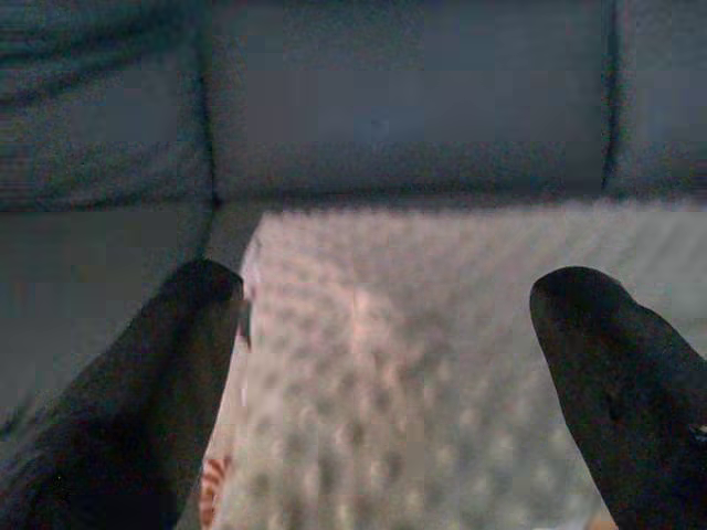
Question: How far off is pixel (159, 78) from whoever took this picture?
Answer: roughly 49.2 cm

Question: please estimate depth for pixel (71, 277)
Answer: roughly 37.7 cm

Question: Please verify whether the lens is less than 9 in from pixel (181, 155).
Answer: nope

